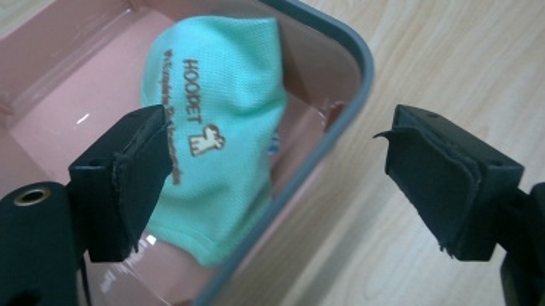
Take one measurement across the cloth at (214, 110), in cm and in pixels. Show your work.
Real size: about 16.5 cm
Edges: (214, 16), (214, 265)
Apparent size = 265 - 16 = 249 px
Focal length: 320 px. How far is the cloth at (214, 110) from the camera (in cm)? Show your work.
Depth = focal length * real size / apparent size = 320 * 16.5 / 249 = 21.2 cm
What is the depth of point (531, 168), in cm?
22.0
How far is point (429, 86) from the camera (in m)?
0.255
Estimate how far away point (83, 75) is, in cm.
29.2
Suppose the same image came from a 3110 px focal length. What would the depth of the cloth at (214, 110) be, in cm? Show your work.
Depth = focal length * real size / apparent size = 3110 * 16.5 / 249 = 206.1 cm
